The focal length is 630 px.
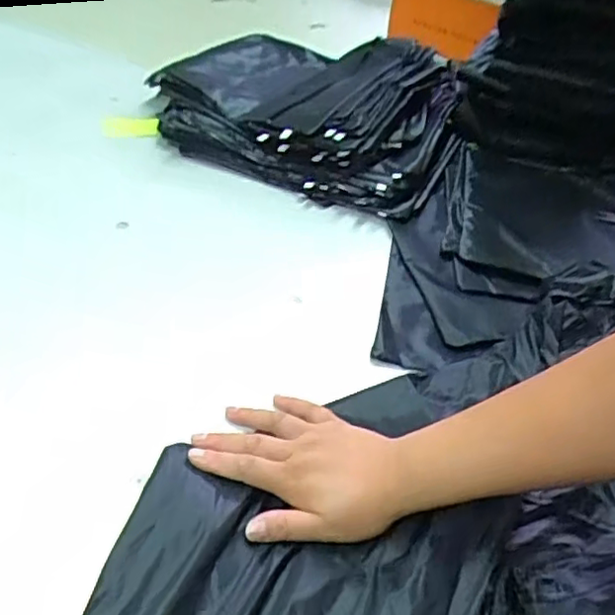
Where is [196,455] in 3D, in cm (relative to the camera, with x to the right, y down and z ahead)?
(-8.2, 10.9, 46.3)

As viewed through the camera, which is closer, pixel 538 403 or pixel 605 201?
pixel 538 403

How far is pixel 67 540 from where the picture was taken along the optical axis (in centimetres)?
104.8

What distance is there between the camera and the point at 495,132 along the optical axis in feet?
3.42

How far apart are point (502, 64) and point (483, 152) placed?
14.5 centimetres

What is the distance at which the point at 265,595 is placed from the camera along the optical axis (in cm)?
39.9

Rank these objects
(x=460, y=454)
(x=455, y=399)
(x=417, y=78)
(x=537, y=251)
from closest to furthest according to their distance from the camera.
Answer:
(x=460, y=454), (x=455, y=399), (x=537, y=251), (x=417, y=78)

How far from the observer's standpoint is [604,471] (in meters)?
0.38

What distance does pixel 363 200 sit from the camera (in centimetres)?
77.6

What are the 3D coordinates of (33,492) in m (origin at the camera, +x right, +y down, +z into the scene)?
(-0.457, 0.309, 1.043)

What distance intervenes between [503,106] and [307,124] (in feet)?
1.32

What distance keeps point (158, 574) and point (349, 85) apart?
78.0 centimetres

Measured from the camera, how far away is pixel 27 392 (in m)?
0.99

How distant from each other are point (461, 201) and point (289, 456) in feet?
1.66

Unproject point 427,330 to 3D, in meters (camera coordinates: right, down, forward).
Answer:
(0.120, 0.023, 0.623)

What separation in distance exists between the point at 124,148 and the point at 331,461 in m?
0.58

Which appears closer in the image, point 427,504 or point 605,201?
point 427,504

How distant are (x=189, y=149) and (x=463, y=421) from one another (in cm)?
51.9

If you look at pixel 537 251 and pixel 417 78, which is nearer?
pixel 537 251

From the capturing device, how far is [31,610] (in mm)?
997

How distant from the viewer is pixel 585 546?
1.483 ft

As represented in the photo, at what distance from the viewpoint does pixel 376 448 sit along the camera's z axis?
0.46 meters

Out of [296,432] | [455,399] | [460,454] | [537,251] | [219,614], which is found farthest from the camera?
[537,251]
